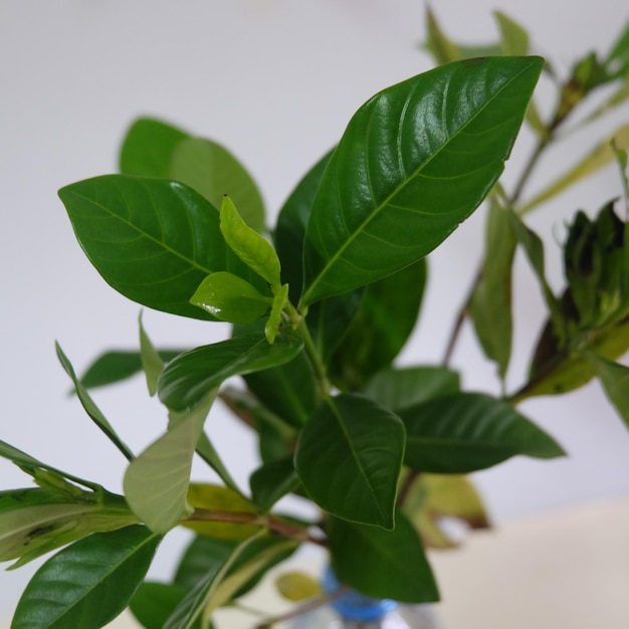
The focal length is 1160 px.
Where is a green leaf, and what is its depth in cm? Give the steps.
Pixel: (412, 170)
Edges: (301, 304), (518, 57)
Size in the image = √((518 − 301)² + (304 − 57)²) = 329 px
Physical size ≈ 8.2 cm
Depth = focal length × physical size ÷ size in the image = 1160 × 8.2 ÷ 329 = 28.9 cm
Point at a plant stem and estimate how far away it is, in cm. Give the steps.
Pixel: (258, 520)
Edges: (194, 510), (325, 543)
Size in the image = √((325 − 194)² + (543 − 510)²) = 135 px
Physical size ≈ 4.2 cm
Depth = focal length × physical size ÷ size in the image = 1160 × 4.2 ÷ 135 = 36.1 cm
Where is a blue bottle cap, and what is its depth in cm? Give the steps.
Pixel: (356, 602)
Edges: (323, 585), (384, 615)
Size in the image = √((384 − 323)² + (615 − 585)²) = 68 px
Physical size ≈ 2.8 cm
Depth = focal length × physical size ÷ size in the image = 1160 × 2.8 ÷ 68 = 47.8 cm
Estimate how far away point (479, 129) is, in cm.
28.2
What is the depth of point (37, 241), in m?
0.619
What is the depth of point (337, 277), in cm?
30.6
